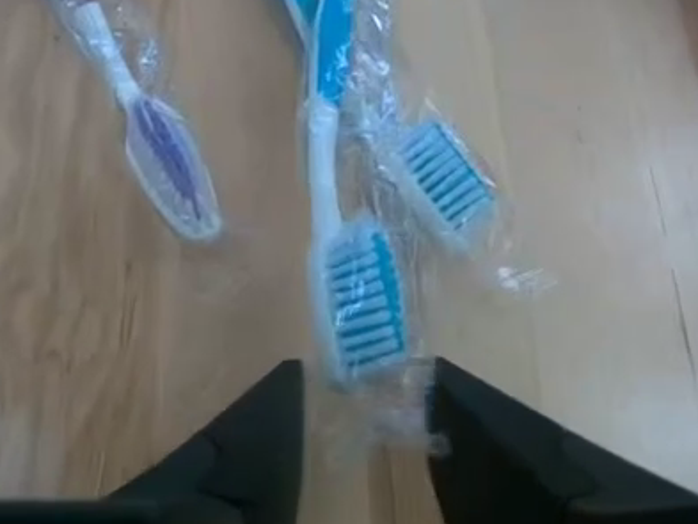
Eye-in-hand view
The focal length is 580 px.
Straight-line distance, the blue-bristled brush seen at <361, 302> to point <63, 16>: 9.8 cm.
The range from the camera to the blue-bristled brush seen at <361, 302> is 10.3 cm.
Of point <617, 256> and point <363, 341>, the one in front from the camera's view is point <363, 341>.
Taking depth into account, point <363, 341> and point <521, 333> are 5.5 cm apart.
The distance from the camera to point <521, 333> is 14.0 cm.
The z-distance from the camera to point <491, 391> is 9.1 cm.
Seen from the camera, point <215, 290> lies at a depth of 12.1 cm.
